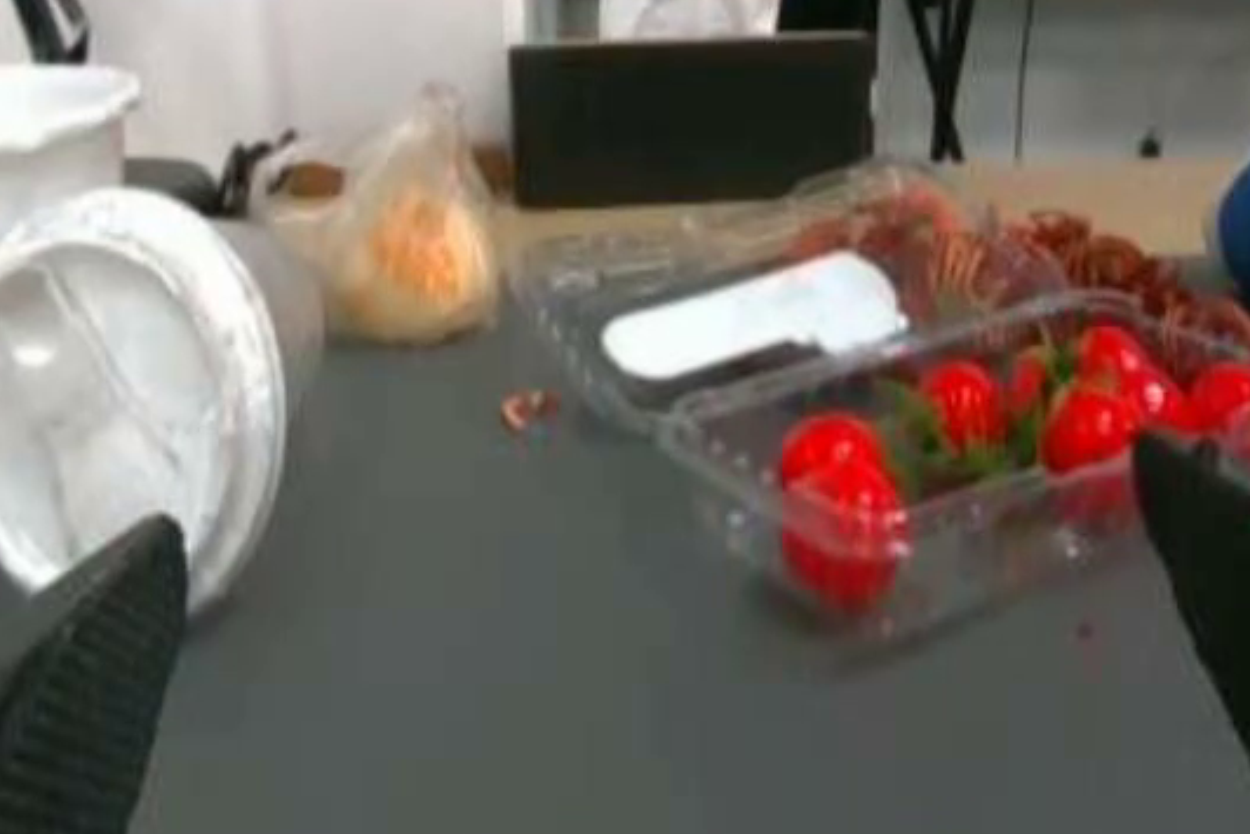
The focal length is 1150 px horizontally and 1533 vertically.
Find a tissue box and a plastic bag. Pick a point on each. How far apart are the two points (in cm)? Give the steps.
Tissue box: pixel (687, 116), depth ≈ 72.8 cm
Plastic bag: pixel (405, 257), depth ≈ 50.0 cm
Gap in the image plane ≈ 17.5 cm
Depth gap = 72.8 - 50.0 = 22.8 cm
Straight-line distance = sqrt(gap in the image plane^2 + depth gap^2) = sqrt(17.5^2 + 22.8^2) = 28.7 cm
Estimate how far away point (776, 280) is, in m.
0.455
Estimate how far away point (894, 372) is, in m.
0.388
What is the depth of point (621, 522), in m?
0.362
